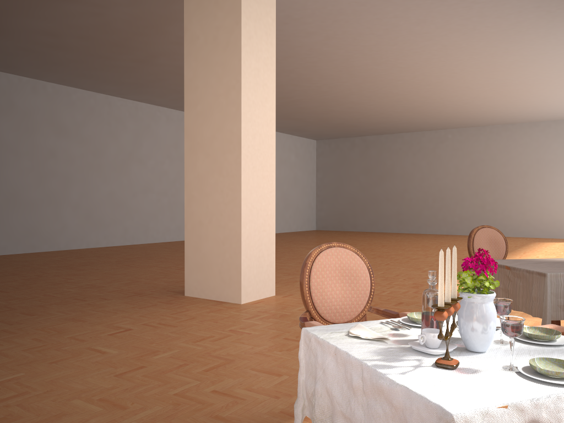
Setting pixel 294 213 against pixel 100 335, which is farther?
pixel 294 213

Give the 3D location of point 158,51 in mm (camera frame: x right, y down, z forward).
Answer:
(-2319, -3127, 9202)

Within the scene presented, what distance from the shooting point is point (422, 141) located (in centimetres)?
1907

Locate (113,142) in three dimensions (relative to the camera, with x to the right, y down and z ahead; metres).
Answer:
(-4.50, -1.99, 13.03)

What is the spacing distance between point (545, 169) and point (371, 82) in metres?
8.78

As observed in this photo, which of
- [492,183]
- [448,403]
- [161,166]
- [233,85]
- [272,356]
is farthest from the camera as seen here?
[492,183]

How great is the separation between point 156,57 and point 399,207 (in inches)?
499

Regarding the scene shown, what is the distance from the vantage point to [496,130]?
57.5 ft

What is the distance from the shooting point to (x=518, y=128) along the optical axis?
56.2 ft

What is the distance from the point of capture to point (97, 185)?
12.7 meters

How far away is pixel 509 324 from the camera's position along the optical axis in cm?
126

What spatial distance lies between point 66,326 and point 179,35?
5656 mm

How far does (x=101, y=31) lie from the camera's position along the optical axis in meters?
8.15

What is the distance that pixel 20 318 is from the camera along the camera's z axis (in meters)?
4.76

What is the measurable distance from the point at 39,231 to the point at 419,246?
959 centimetres

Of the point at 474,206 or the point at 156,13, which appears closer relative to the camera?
the point at 156,13

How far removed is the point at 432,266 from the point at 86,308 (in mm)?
6012

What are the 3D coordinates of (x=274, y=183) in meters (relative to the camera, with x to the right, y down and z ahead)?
(-0.09, -0.41, 5.96)

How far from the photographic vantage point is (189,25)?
5838mm

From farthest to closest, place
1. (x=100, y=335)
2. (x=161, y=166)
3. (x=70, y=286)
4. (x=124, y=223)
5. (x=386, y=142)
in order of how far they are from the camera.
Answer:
(x=386, y=142) → (x=161, y=166) → (x=124, y=223) → (x=70, y=286) → (x=100, y=335)

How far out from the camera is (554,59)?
963cm

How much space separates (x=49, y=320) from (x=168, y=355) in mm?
1771
